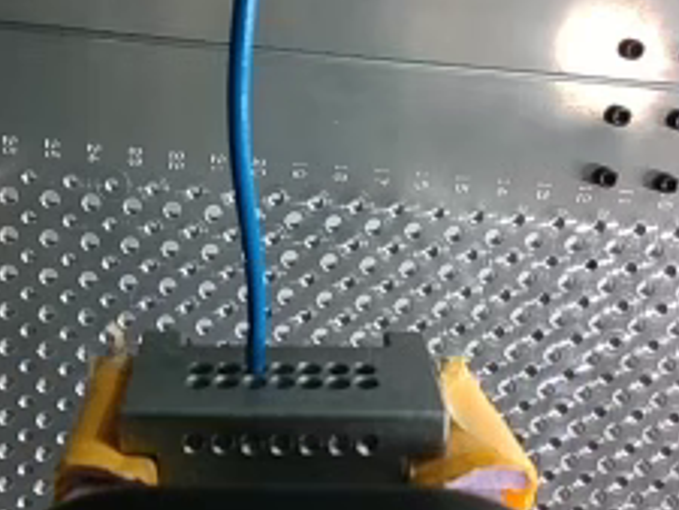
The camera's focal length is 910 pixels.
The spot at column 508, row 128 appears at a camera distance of 44.3 cm.
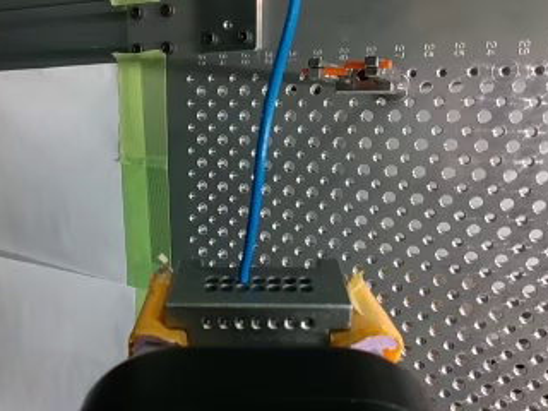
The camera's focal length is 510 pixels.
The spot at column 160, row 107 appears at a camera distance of 45.2 cm.
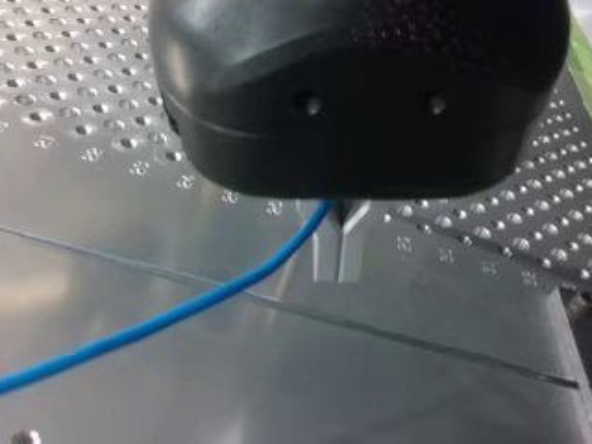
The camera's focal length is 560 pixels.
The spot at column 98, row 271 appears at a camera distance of 19.3 cm.
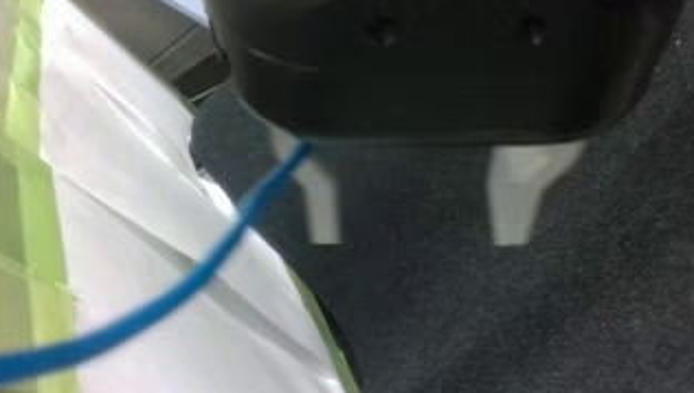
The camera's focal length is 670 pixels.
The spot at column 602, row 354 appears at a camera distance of 51.0 cm.
